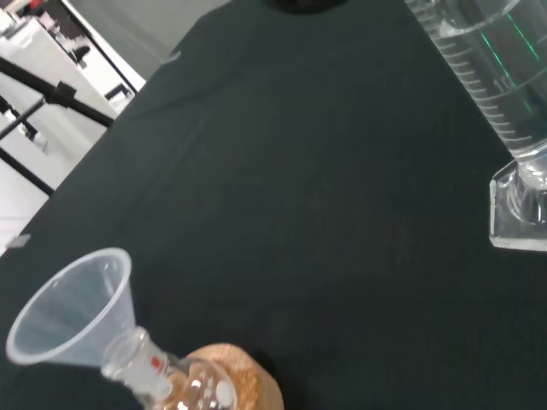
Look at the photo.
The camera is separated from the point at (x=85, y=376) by 41.2 cm.
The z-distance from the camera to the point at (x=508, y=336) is 25.9 cm.
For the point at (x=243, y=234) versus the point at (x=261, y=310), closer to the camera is the point at (x=261, y=310).
